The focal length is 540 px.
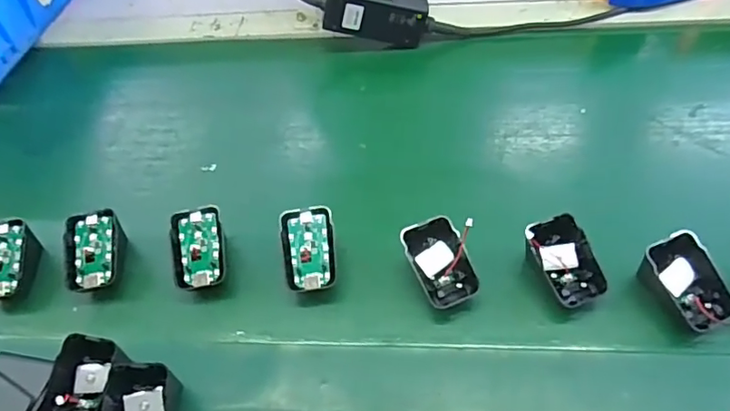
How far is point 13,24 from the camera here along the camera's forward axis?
685 millimetres

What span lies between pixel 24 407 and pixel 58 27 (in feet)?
1.81

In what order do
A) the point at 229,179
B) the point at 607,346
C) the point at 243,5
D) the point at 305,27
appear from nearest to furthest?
1. the point at 607,346
2. the point at 229,179
3. the point at 305,27
4. the point at 243,5

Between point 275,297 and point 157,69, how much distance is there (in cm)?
37.2

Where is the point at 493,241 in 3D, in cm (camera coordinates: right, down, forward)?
(11.6, 3.3, 47.8)

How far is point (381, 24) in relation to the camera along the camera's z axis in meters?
0.62

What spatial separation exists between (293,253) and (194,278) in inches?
3.29

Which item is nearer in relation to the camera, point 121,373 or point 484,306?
point 121,373

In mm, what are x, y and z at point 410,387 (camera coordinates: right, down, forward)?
(33, 132, 385)

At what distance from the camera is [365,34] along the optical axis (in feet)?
2.05

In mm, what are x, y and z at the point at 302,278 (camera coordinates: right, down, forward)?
(-50, 59, 435)

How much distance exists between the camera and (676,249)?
40.0cm

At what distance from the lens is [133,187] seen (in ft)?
1.83

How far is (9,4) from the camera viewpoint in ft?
2.23

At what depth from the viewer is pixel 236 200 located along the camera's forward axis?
53.7 centimetres

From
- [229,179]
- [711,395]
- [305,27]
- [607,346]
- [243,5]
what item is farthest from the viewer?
[243,5]

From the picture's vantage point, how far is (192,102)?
0.63 meters

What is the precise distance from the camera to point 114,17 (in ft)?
2.44

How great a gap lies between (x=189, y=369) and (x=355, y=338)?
5.00 inches

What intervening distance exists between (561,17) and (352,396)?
1.656 feet

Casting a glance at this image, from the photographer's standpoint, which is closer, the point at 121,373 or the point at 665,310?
the point at 121,373

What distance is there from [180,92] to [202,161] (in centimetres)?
12.7

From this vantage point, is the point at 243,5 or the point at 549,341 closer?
the point at 549,341
